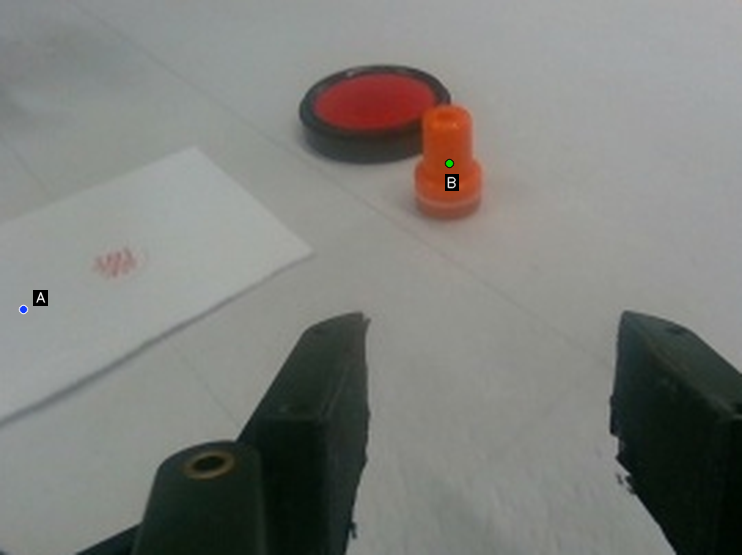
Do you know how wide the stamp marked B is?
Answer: ~0.9 in
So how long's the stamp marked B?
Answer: ~1.6 in
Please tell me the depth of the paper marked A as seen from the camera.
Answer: ~8.1 in
